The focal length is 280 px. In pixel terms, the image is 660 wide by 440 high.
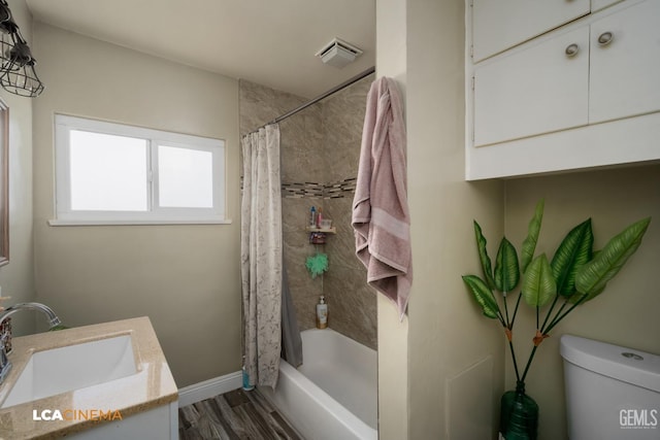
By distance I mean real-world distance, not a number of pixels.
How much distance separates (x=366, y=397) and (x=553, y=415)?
45.2 inches

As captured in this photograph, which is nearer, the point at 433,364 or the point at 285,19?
the point at 433,364

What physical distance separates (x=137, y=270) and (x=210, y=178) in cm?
81

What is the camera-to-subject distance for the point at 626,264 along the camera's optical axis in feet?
3.76

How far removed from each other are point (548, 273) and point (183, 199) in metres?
2.18

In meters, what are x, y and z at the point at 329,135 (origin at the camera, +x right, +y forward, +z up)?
(0.00, 2.58, 0.77)

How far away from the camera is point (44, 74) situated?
1.58 metres

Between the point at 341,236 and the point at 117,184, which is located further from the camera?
the point at 341,236

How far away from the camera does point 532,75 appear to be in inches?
41.8

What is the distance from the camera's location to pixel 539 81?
3.43ft

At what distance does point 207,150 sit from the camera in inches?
84.9

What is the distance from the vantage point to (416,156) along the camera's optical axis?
106cm

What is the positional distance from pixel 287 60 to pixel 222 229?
1316 millimetres

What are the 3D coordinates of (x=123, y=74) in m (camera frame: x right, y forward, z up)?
(-1.32, 1.79, 0.93)

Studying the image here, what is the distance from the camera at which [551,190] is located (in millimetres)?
1355

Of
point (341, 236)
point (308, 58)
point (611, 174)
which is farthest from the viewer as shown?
point (341, 236)

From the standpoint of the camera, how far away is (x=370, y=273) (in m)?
0.98

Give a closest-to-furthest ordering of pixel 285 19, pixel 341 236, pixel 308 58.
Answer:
pixel 285 19 < pixel 308 58 < pixel 341 236

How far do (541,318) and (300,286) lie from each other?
5.72 ft

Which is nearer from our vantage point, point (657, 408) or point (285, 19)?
point (657, 408)

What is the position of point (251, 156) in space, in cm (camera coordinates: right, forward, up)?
(-59, 210, 48)

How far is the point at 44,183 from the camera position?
1.59m

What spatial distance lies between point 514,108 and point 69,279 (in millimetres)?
2447
